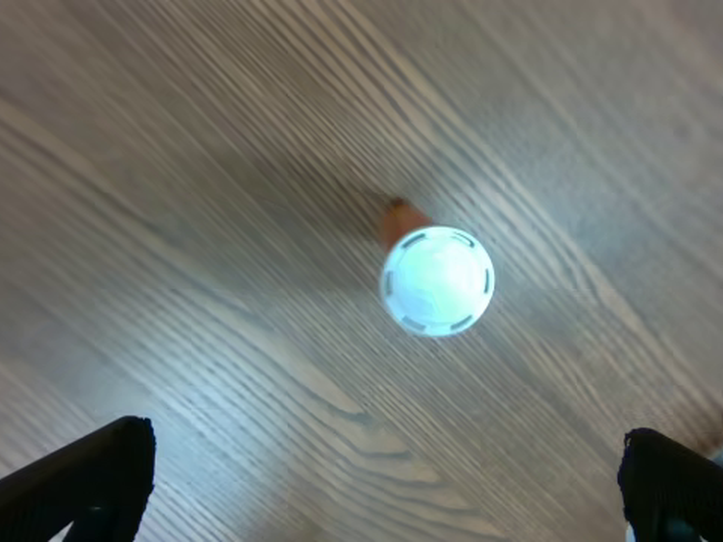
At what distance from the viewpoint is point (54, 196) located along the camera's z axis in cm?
27.7

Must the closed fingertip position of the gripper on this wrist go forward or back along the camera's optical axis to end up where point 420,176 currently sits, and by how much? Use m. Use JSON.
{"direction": "forward", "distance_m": 0.176}

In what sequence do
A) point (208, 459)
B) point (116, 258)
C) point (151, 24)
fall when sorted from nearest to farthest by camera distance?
point (151, 24) → point (116, 258) → point (208, 459)

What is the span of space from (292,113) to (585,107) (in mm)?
160

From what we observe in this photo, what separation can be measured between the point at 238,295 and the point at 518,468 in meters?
0.206

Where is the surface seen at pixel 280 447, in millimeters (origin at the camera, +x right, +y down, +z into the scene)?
(-50, 110, 306)

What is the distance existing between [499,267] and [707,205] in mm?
126

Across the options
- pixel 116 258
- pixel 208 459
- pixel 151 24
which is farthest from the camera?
pixel 208 459

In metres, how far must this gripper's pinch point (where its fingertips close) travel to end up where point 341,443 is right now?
0.223

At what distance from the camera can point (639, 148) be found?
0.873 ft

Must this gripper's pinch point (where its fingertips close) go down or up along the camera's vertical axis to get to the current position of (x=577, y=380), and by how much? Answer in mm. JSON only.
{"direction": "down", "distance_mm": 33}

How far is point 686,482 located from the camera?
73 mm

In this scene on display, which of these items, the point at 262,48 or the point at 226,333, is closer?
the point at 262,48

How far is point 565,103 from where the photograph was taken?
0.860ft

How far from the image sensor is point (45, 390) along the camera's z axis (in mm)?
301

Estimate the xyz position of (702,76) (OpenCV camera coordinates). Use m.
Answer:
(0.188, -0.107, 0.258)

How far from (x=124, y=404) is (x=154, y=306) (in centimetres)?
6.6

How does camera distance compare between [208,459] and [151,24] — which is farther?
[208,459]

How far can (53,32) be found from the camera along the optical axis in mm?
260

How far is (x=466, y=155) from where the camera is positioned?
0.269m

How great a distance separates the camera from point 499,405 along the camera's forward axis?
29.9 centimetres

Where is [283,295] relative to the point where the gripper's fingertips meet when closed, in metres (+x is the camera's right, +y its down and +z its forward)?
(-0.048, -0.020, 0.191)

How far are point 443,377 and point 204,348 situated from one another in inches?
5.67

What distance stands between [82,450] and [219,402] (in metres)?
0.233

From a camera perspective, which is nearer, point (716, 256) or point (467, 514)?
point (716, 256)

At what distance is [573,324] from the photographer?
0.943ft

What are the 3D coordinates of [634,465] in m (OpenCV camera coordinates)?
(0.051, 0.037, 0.088)
